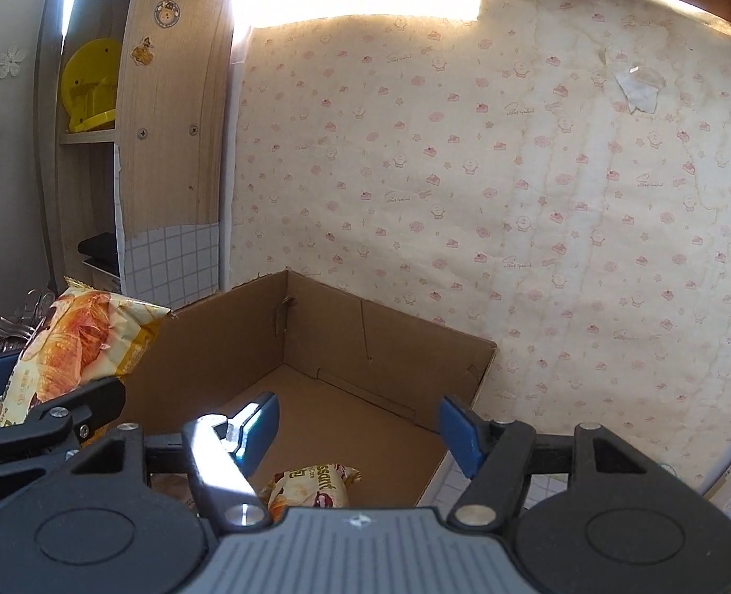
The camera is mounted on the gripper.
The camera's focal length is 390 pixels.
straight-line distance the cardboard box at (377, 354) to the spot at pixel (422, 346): 4.8 cm
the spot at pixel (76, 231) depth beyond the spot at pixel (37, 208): 6.5 cm
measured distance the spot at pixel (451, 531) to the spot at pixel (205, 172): 42.4 cm
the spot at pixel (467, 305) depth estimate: 32.4 cm
